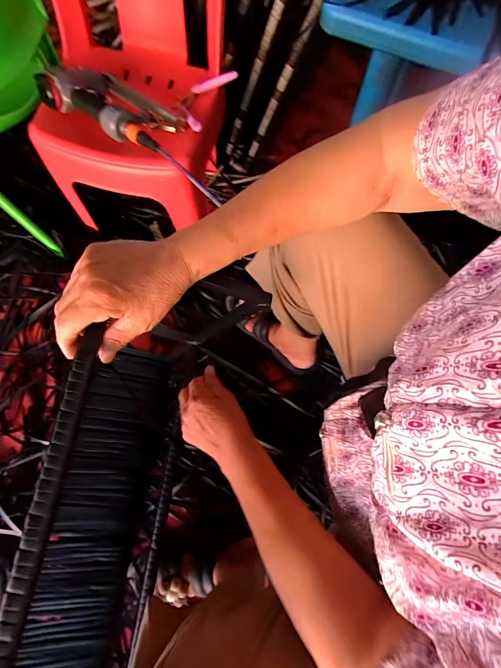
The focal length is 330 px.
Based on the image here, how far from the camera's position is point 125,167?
65.0 centimetres

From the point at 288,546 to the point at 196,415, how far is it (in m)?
0.18

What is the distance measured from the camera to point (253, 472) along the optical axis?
375 millimetres

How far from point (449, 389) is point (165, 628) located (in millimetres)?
502

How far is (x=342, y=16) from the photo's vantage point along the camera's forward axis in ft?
1.68

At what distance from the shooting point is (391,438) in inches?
8.00

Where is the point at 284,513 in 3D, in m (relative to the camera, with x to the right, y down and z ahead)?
(0.035, 0.184, 0.340)

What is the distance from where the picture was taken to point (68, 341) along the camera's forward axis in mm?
293

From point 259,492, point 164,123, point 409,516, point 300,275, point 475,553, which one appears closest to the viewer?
point 475,553

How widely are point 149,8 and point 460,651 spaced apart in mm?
1031

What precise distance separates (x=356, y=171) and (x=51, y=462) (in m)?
0.36

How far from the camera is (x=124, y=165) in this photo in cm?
64.9

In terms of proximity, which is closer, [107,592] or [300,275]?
[300,275]

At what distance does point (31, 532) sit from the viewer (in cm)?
24.9

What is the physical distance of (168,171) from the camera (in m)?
0.64

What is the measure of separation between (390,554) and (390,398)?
0.317 ft

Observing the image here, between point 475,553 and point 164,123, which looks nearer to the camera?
point 475,553

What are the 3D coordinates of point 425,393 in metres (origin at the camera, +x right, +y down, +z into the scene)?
(0.098, 0.034, 0.186)

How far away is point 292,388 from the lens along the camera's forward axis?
0.79m

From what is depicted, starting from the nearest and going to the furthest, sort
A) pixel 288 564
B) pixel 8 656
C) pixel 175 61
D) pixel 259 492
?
pixel 8 656 < pixel 288 564 < pixel 259 492 < pixel 175 61

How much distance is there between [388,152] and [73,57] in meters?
0.77

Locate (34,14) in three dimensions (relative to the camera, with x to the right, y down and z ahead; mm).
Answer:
(-414, -613, 637)

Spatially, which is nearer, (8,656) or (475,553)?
(475,553)
